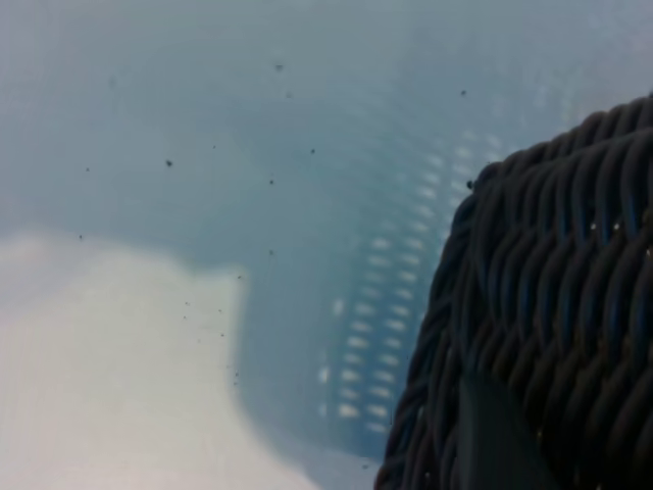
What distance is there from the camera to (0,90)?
0.604 ft
